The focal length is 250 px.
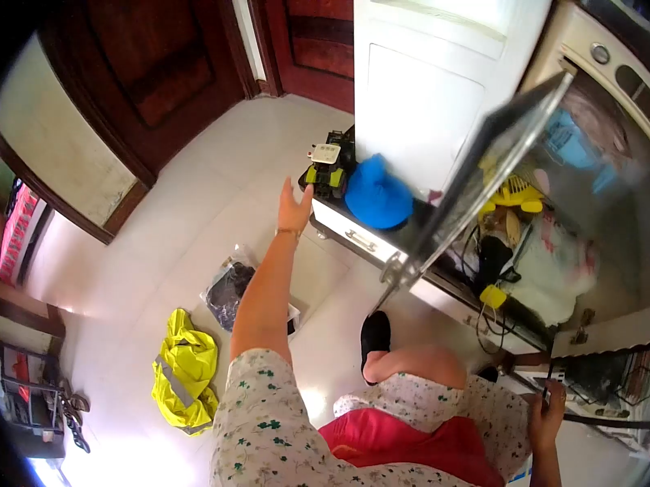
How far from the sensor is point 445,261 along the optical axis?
1.734 feet

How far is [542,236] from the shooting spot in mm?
486

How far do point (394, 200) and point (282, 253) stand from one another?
0.294m

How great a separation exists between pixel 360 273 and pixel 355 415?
46.3 cm

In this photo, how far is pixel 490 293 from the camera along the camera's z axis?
461 millimetres

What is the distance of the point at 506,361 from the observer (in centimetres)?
60.4

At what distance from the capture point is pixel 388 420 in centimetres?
30.8

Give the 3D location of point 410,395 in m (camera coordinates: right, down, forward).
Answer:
(0.125, 0.233, 0.313)

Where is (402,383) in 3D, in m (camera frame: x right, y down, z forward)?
(0.120, 0.225, 0.341)

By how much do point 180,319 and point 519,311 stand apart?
3.618 ft

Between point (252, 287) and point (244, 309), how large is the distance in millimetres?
41

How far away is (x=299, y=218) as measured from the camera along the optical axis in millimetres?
474

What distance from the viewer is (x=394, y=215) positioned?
0.564 meters

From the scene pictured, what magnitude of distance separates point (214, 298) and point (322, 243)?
427 millimetres

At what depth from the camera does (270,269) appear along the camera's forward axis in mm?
390

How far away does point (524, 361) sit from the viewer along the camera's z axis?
516mm

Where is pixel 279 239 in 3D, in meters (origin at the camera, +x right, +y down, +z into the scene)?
(-0.082, -0.007, 0.442)
